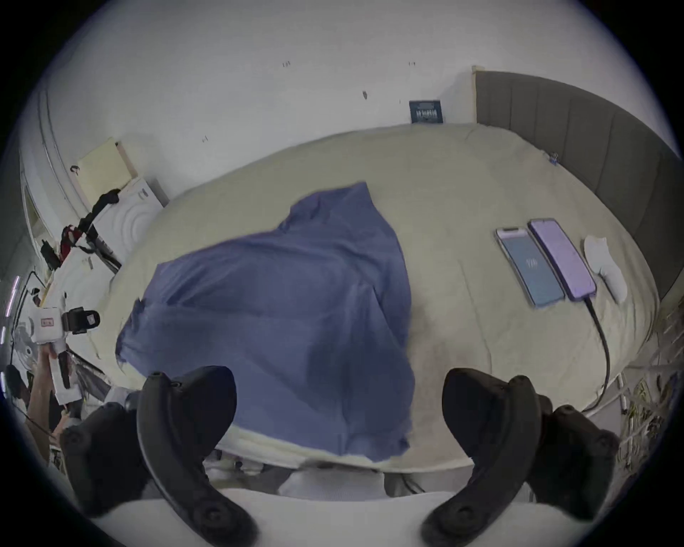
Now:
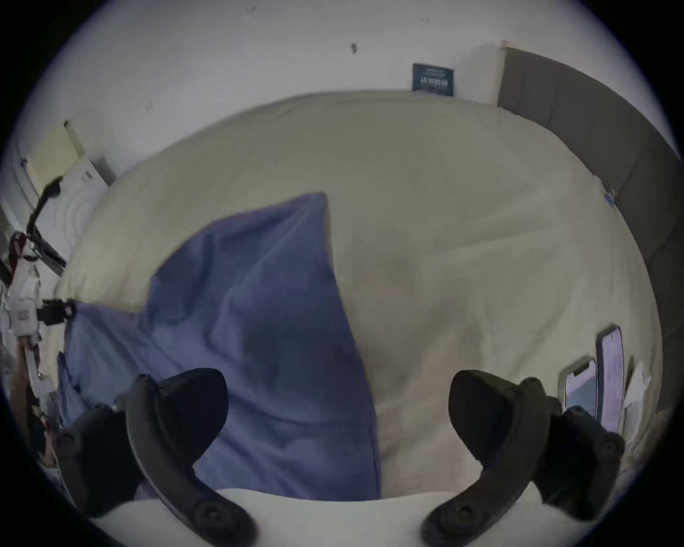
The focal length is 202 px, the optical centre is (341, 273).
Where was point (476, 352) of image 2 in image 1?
[423, 221]
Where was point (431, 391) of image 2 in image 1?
[408, 230]
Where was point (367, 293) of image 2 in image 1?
[382, 212]
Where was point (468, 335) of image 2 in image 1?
[419, 217]
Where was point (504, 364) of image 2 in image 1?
[438, 224]
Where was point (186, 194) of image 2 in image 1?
[292, 198]
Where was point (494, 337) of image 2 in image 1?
[431, 217]
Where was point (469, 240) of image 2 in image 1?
[418, 196]
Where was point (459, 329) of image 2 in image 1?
[415, 216]
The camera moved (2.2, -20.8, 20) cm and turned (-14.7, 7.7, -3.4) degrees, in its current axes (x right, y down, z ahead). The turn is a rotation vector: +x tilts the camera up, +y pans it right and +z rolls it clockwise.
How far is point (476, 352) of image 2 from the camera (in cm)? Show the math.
Match in image 1: (423, 221)
Lens distortion: too large to triangulate
Estimated depth ≈ 9.9 cm
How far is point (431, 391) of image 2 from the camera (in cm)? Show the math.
Match in image 1: (408, 230)
Lens distortion: too large to triangulate
Estimated depth ≈ 9.4 cm
